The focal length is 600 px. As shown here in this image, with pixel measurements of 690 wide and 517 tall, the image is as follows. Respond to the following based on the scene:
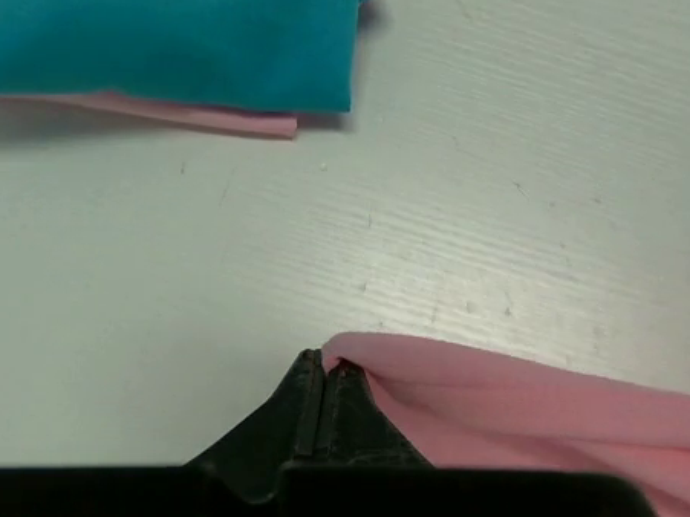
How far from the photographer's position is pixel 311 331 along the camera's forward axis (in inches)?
11.09

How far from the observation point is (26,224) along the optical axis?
304 millimetres

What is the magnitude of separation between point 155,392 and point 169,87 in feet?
0.46

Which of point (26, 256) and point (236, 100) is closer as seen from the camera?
point (236, 100)

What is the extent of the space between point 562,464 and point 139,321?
0.680 ft

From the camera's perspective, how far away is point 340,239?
11.33 inches

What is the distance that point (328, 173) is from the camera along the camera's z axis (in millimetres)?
294

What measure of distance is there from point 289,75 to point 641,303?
18.8cm

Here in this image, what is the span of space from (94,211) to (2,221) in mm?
49

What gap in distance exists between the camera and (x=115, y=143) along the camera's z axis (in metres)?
0.31

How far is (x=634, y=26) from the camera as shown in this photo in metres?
0.29

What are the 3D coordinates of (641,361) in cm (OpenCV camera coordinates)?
(13.4, 4.7, 26.6)

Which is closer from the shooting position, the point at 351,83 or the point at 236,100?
the point at 236,100

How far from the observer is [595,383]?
0.26 metres

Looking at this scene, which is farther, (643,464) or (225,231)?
(225,231)

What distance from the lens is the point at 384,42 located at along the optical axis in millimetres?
303

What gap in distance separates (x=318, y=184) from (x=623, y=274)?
148 millimetres

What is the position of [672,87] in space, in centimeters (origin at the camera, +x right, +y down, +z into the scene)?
(15.5, -8.1, 28.6)

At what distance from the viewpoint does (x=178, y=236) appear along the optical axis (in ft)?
0.97

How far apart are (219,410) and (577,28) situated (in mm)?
251

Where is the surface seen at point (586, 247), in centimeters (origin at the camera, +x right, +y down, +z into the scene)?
(11.2, -0.5, 27.7)
